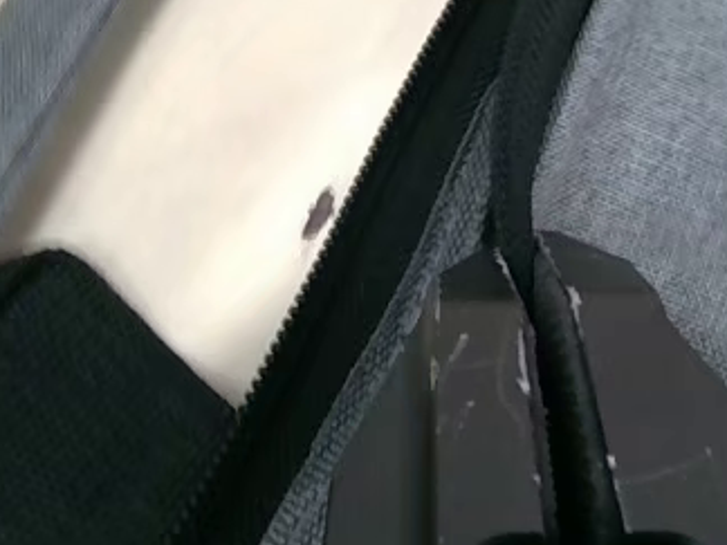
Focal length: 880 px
Q1. What's farther from the viewpoint: point (x=348, y=59) or point (x=589, y=288)?
(A) point (x=348, y=59)
(B) point (x=589, y=288)
A1. A

Q2. what is distance of point (x=535, y=317) to the camera
(A) 13.0 centimeters
(B) 20.2 centimeters
(C) 8.4 centimeters
A2. C

Q3. How far is point (x=438, y=180) from where the picture was taken?
(A) 10.2 centimeters
(B) 1.3 centimeters
(C) 2.5 centimeters
(D) 5.1 centimeters
A3. A

Q4. If I'm looking through this camera, how far away is point (x=609, y=43)?
(A) 10.4 centimeters
(B) 5.9 centimeters
A4. A

Q5. Say the depth of point (x=270, y=124).
(A) 12.3 centimeters
(B) 8.4 centimeters
A5. A

Q6. In three-dimensional space, how far apart are point (x=589, y=288) and point (x=348, y=59)?
(A) 10.6 centimeters
(B) 3.4 centimeters
(C) 6.0 centimeters
A6. C

